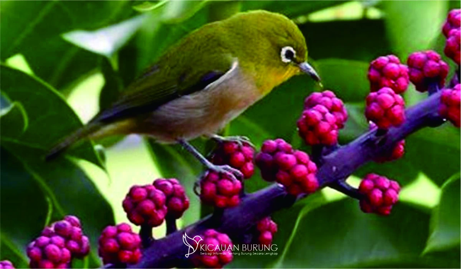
[request] What's the distance from my viewpoint to the yellow-green bird at x=205, y=82?
1) 272 mm
2) 2450 mm
3) 1177 mm
4) 565 mm
[reply] 4
[request] How big is the yellow-green bird at x=205, y=82 along its longest side?
1) 107 mm
2) 188 mm
[reply] 1
